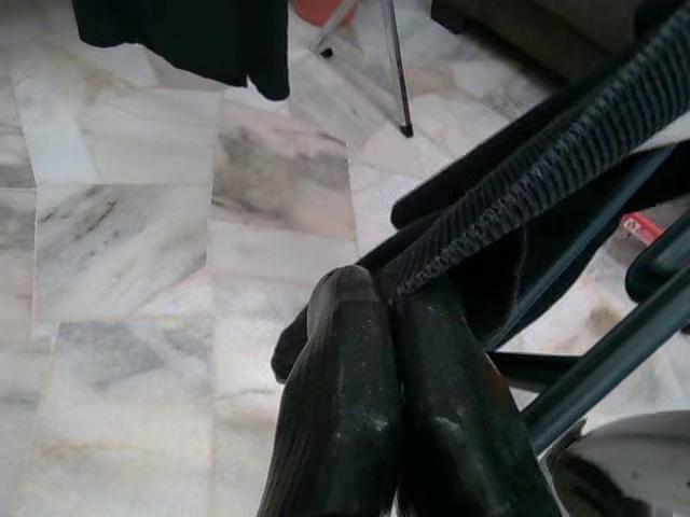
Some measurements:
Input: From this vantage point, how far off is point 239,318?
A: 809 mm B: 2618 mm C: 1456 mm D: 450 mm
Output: A
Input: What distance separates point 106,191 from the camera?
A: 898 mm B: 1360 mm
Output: A
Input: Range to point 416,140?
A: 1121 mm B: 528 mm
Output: A
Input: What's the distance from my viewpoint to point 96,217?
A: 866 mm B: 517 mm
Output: A
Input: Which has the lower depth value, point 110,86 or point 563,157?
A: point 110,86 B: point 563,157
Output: B
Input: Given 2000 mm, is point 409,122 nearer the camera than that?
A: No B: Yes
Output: B
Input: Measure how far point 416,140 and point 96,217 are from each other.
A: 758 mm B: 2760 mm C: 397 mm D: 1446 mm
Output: A
